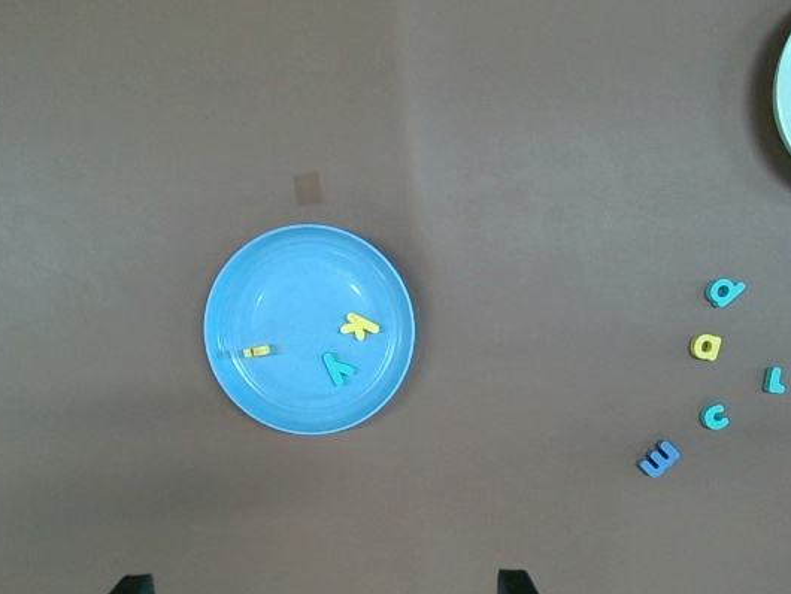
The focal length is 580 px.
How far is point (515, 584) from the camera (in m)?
0.14
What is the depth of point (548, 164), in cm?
54.6
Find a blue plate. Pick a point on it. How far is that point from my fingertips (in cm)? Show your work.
Where the fingertips would meet: at (329, 583), depth ≈ 16.4 cm
Blue plate: at (273, 299), depth ≈ 55.4 cm
Ahead = object depth - fingertip depth = 55.4 - 16.4 = 39.0 cm
Right of the fingertips ≈ -7.8 cm
Down from the fingertips ≈ -12.5 cm
Total distance = sqrt(ahead^2 + right^2 + down^2) = sqrt(39.0^2 + (-7.8)^2 + (-12.5)^2) = 41.7 cm
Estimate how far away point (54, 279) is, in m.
0.56
